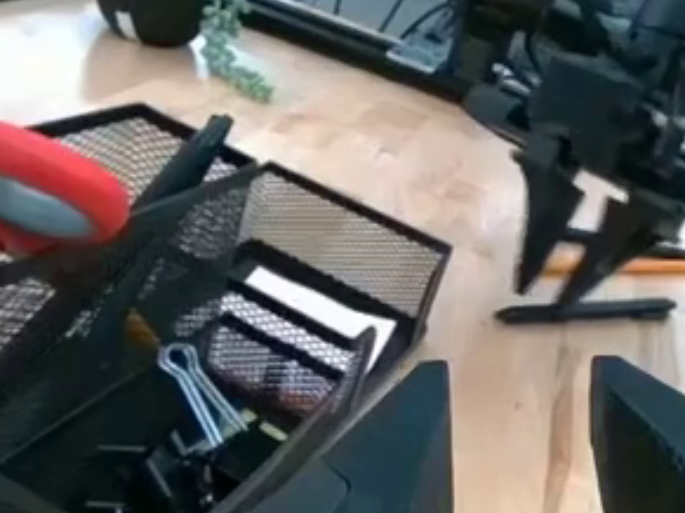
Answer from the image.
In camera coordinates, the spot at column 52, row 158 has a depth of 146 millimeters.
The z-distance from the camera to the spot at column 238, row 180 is 250 millimeters.
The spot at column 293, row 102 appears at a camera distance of 611 millimeters.
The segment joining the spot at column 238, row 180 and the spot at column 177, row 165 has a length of 23 millimeters.
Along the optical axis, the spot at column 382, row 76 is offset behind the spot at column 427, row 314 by 374 millimeters.
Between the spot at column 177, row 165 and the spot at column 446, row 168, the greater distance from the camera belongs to the spot at column 446, row 168.
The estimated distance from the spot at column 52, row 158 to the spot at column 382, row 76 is 618 millimeters.
